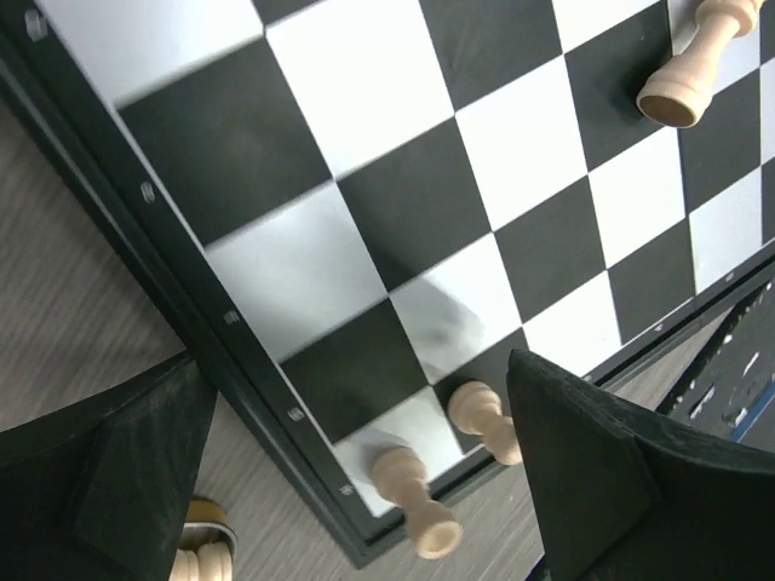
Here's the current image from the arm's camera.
**Looking at this image, if the gripper moves 3 centimetres forward, will the fingertips stop short of the dozen pale beige wooden chessmen at (675, 97)? Reply YES or NO.**
YES

**In which horizontal direction in the image must the toppled pawn at (432, 527) be moved to line up with the gripper?**
left

**which direction does the board at (390, 166) need to be dragged to reach the dozen pale beige wooden chessmen at (675, 97), right or left?**
right

**In the image, is the toppled pawn at (432, 527) up or down from the board at (390, 166)?**
down

**Is the dozen pale beige wooden chessmen at (675, 97) down or up from the toppled pawn at (432, 527) as it appears in the image?**
up

